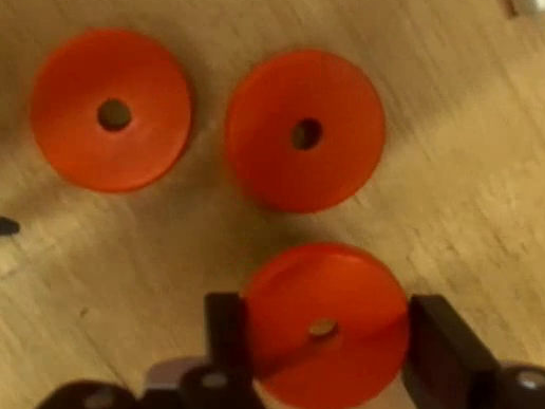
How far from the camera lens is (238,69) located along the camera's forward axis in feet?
0.596

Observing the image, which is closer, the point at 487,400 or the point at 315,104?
the point at 487,400

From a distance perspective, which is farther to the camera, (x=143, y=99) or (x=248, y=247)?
(x=248, y=247)

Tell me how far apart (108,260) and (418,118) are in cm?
8.2

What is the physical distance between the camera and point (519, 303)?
20.5 cm

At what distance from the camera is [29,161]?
0.178 m

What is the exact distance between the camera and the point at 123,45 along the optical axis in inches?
6.57

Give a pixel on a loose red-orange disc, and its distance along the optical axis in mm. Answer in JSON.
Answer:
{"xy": [303, 173], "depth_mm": 178}

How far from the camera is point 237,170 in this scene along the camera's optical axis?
0.579 ft

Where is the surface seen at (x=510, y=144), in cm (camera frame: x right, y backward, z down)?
(5.7, -19.6, -1.4)

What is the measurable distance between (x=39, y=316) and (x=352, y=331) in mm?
76

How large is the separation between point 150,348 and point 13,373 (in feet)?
0.115

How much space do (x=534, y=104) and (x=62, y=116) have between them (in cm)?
11.2

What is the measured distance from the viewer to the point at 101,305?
0.615ft

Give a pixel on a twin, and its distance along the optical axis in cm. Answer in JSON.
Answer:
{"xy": [111, 159], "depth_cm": 17.1}

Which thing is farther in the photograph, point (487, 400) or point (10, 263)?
point (10, 263)

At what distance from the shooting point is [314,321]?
0.168 metres

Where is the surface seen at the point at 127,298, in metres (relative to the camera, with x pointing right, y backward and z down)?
(-0.036, -0.188, 0.023)

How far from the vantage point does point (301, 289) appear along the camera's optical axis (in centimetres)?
16.6
